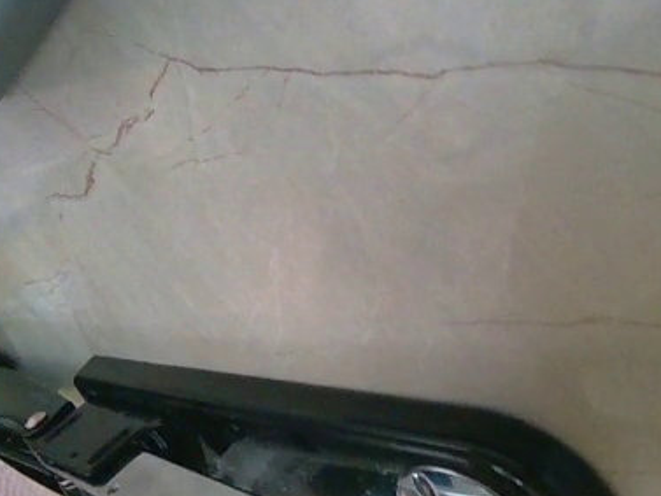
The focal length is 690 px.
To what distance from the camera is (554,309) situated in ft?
0.26

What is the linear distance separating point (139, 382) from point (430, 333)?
9.4 centimetres

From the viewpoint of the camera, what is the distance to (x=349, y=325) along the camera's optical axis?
11.0 cm

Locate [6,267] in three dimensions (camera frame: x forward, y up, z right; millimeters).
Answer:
(202, -6, -91)

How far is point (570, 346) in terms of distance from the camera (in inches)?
3.23

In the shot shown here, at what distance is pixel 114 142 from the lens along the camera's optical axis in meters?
0.12

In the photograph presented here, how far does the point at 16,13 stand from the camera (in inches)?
4.12

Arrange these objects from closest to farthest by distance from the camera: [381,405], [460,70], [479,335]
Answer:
[460,70] → [479,335] → [381,405]

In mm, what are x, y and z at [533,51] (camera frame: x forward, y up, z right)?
(65, 19, 19)

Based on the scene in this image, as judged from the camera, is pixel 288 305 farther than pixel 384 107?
Yes

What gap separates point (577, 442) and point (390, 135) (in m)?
0.05

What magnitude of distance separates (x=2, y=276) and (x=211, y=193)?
123 mm

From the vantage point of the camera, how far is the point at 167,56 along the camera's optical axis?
0.10 metres

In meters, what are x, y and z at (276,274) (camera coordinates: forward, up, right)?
(0.115, -0.004, -0.009)

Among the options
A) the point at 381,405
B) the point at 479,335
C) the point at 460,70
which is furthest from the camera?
the point at 381,405

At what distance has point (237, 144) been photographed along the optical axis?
4.03 inches

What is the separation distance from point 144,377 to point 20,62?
0.253 ft

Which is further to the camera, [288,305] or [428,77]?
[288,305]

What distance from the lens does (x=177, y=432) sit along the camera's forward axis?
161mm

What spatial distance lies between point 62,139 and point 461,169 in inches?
3.46

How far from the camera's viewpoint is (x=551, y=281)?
0.258ft
